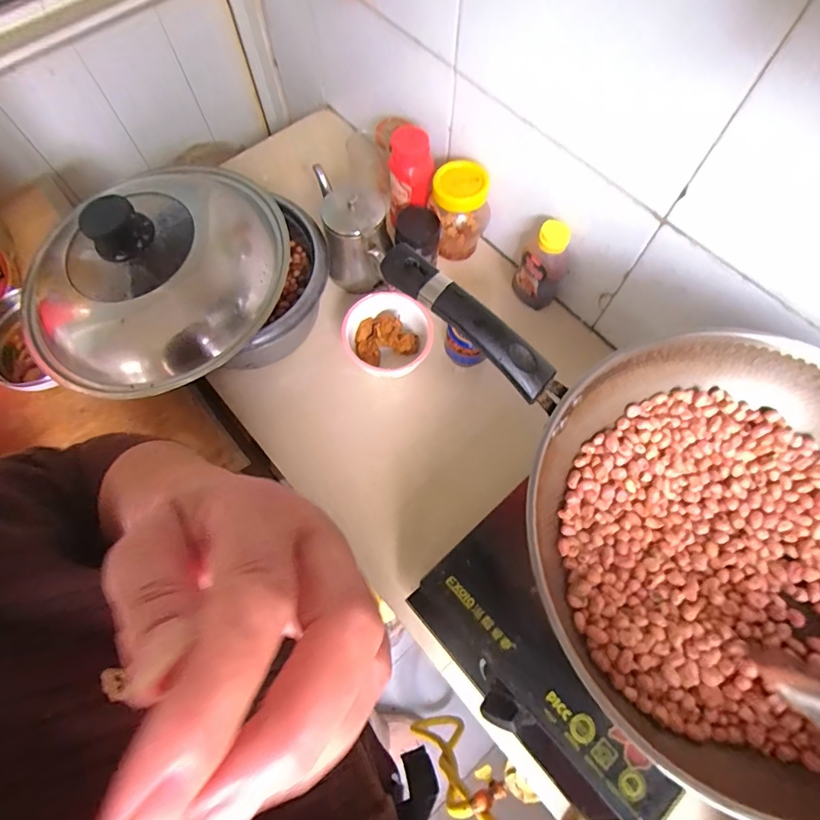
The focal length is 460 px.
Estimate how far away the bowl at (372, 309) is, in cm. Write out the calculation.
Endpoints: (340, 334), (434, 334)
Real size ≈ 13.4 cm
Size in pixels = 434 - 340 = 94 px
Distance from the camera = focal length · real size / size in pixels = 460 · 13.4 / 94 = 65.6 cm
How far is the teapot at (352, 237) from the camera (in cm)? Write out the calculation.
Endpoints: (319, 165), (339, 287)
Real size ≈ 18.4 cm
Size in pixels = √((339 - 319)² + (287 - 165)²) = 124 px
Distance from the camera = focal length · real size / size in pixels = 460 · 18.4 / 124 = 68.3 cm
